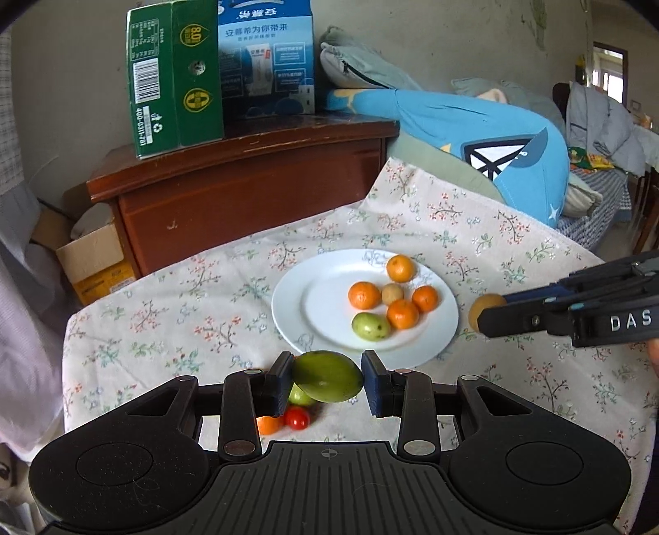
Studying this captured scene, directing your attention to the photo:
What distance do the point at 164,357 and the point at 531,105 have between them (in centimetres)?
166.9

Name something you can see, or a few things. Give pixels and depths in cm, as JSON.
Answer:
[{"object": "green carton", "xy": [174, 78], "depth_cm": 26.3}, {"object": "wooden cabinet", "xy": [246, 193], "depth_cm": 40.9}, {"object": "white plate", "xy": [321, 304], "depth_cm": 34.1}, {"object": "blue cushion", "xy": [486, 139], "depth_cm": 36.0}, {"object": "green oval fruit", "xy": [328, 375], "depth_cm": 13.7}, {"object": "blue carton", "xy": [265, 58], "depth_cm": 49.1}]

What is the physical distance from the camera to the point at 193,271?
39.3 cm

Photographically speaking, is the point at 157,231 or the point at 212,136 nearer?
the point at 212,136

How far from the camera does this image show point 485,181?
38.6 cm

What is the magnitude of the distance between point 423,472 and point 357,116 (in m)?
0.575

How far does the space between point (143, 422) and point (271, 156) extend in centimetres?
39.9

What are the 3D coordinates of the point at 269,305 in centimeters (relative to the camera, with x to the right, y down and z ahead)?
(-6.9, 2.4, 34.5)

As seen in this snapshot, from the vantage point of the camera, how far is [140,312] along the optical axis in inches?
13.17

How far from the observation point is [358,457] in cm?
5.5

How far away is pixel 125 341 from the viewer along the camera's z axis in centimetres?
29.6

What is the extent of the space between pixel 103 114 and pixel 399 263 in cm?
73.5

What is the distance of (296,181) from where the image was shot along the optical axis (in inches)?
17.56

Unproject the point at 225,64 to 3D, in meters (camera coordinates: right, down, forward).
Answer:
(-0.215, -0.450, 0.483)

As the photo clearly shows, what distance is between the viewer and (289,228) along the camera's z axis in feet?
1.570

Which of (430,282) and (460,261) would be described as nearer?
(430,282)

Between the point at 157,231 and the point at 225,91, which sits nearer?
the point at 157,231

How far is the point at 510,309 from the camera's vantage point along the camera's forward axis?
148mm
